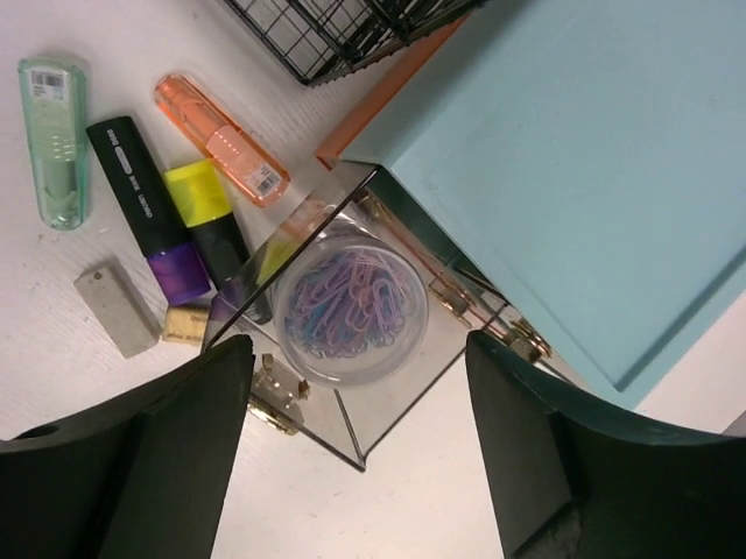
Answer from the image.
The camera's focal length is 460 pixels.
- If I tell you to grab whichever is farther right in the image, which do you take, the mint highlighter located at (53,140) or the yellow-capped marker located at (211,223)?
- The yellow-capped marker
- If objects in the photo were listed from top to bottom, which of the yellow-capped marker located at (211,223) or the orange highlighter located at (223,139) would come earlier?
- The orange highlighter
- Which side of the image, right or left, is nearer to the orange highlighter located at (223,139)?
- Left
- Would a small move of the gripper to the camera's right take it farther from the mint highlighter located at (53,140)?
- Yes
